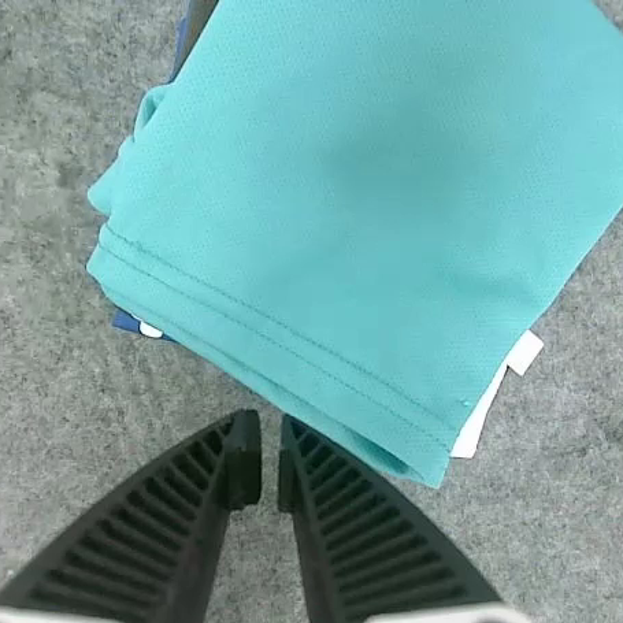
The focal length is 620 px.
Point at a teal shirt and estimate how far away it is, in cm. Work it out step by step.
Position in the image: (400, 206)
Endpoints: (196, 44), (558, 294)
Apparent size = √((558 − 196)² + (294 − 44)²) = 440 px
True size ≈ 14.0 cm
Depth = focal length × true size ÷ apparent size = 620 × 14.0 ÷ 440 = 19.7 cm
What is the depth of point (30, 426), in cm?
26.9
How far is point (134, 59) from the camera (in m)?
0.258
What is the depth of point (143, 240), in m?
0.205
